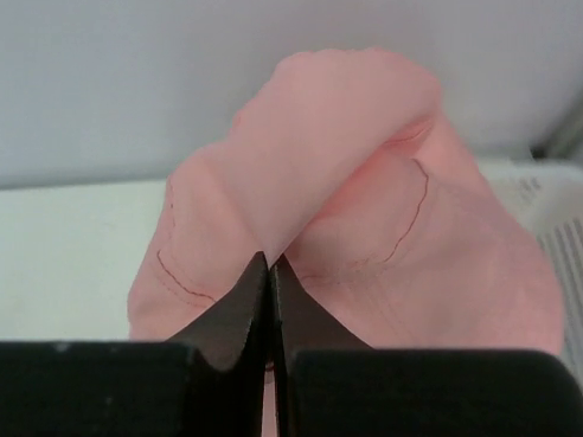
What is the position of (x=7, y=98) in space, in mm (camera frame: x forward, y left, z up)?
(450, 286, 120)

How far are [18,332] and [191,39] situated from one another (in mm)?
398

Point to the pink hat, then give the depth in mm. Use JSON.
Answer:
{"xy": [365, 192], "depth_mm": 180}

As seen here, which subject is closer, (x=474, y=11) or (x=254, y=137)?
(x=254, y=137)

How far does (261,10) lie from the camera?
36.7 centimetres

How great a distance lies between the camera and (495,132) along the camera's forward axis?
568 millimetres

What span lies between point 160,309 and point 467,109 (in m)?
0.46

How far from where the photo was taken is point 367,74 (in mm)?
184

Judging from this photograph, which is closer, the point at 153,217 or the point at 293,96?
the point at 293,96

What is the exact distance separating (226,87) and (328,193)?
0.32 m

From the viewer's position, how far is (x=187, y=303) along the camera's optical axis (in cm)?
15.2

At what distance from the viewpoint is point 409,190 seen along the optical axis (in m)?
0.19

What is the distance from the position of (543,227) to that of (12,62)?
55.8cm

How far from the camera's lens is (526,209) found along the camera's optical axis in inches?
20.03

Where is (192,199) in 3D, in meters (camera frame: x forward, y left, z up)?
(0.159, 0.034, 0.007)

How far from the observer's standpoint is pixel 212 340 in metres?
0.08

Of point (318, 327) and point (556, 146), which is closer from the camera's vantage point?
point (318, 327)

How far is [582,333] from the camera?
0.46 metres
